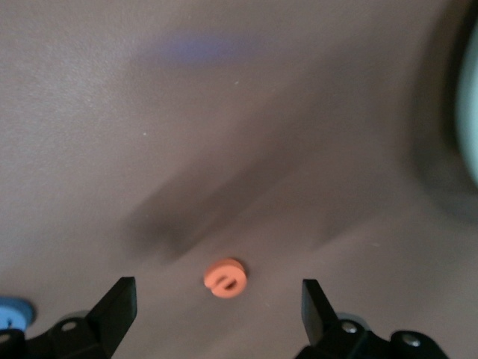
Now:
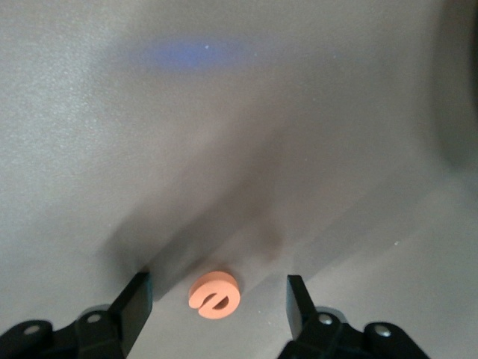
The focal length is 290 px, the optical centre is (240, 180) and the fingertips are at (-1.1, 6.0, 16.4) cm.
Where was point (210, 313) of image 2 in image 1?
[221, 293]
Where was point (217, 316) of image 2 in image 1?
[227, 296]
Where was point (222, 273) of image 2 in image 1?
[232, 260]
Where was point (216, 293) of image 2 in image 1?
[227, 276]
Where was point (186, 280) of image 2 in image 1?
[202, 264]
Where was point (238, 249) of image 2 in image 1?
[246, 241]
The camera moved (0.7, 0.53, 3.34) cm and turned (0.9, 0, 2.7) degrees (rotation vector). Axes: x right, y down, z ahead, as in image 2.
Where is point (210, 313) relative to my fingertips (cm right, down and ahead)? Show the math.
Match in image 1: (221, 293)
Lens distortion: small
With the camera's turn undone = (221, 293) rotated by (-0.9, 0, -2.7) degrees = (226, 299)
Disparity in x = 226 − 210 = 16 px
Pixels from centre = 226 − 240 = -14 px
Depth = (focal length × move right − pixels from centre × move ahead) / disparity = (290 × 0.7 − (-14) × 3.34) / 16 = (203 − (-46.76)) / 16 = 249.76 / 16 = 15.6 cm
Right of the camera = (x − centre x) × depth / focal length = (210 − 240) × 15.6 / 290 = -1.6 cm
Down from the camera = (y − centre y) × depth / focal length = (313 − 180) × 15.6 / 290 = 7.2 cm
From the fingertips = (right, down, depth) − fingertips = (-1.6, 7.2, 15.6) − (-1.1, 6.0, 16.4) = (-0.5, 1.2, -0.8) cm
Would closing now pinch that exact spot? maybe
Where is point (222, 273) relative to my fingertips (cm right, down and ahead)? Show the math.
Match in image 1: (232, 260)
Lens distortion: small, but the shift is too small to rely on once the turn is undone
Depth ≈ 15.5 cm
Right of the camera = (x − centre x) × depth / focal length = (222 − 240) × 15.5 / 290 = -1.0 cm
Down from the camera = (y − centre y) × depth / focal length = (273 − 180) × 15.5 / 290 = 5.0 cm
From the fingertips = (right, down, depth) − fingertips = (-1.0, 5.0, 15.5) − (-1.1, 6.0, 16.4) = (0.1, -1.0, -0.9) cm
Would closing now pinch that exact spot? maybe
